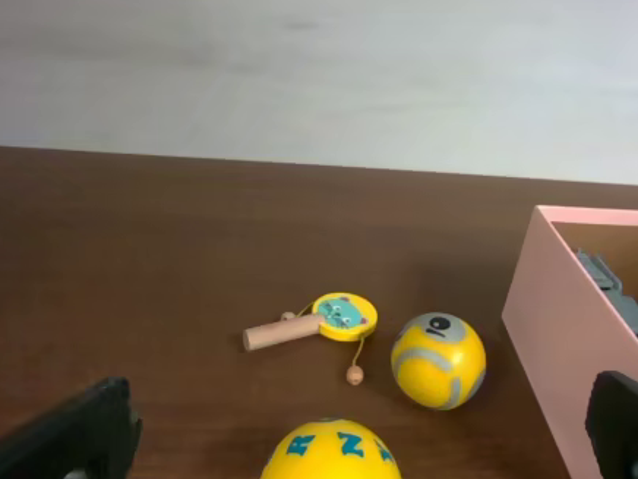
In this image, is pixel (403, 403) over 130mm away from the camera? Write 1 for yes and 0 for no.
1
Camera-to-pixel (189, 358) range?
331mm
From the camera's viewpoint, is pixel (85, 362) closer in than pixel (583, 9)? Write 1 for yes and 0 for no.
1
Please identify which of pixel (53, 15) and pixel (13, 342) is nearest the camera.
pixel (13, 342)
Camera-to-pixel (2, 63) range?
569mm
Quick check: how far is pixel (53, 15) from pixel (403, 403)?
542mm
